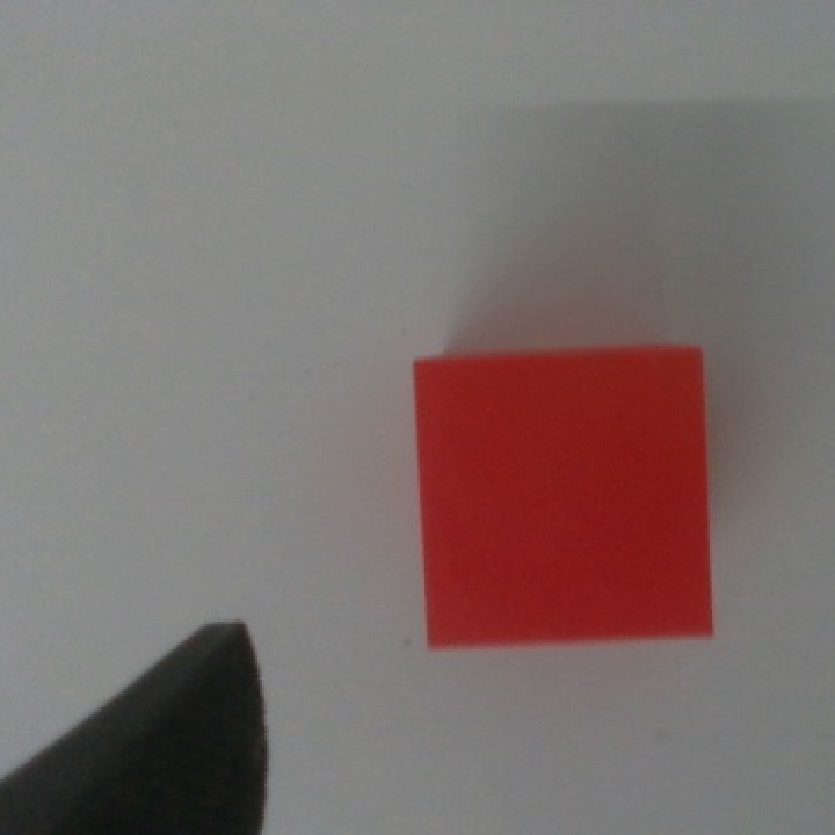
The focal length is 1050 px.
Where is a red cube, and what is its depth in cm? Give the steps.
Pixel: (560, 430)
Edges: (557, 350), (570, 640)
Size in the image = √((570 − 557)² + (640 − 350)²) = 290 px
Physical size ≈ 5.0 cm
Depth = focal length × physical size ÷ size in the image = 1050 × 5.0 ÷ 290 = 18.1 cm
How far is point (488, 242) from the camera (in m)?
0.228
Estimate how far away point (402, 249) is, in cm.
22.8
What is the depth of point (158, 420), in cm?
23.0
